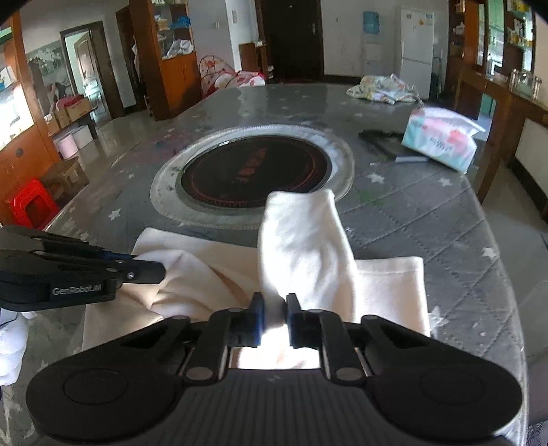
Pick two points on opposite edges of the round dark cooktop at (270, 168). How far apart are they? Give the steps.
Real size ≈ 22.2 cm
Endpoints: (182, 186), (328, 157)
Size in pixels = √((328 − 182)² + (186 − 157)²) = 149 px
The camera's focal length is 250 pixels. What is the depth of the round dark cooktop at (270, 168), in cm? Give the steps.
Distance = focal length × real size / size in pixels = 250 × 22.2 / 149 = 37.2 cm
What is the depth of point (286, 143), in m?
0.418
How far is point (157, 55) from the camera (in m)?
2.244
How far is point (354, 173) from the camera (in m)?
0.330
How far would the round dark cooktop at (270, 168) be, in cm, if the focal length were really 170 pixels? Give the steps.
Distance = focal length × real size / size in pixels = 170 × 22.2 / 149 = 25.3 cm
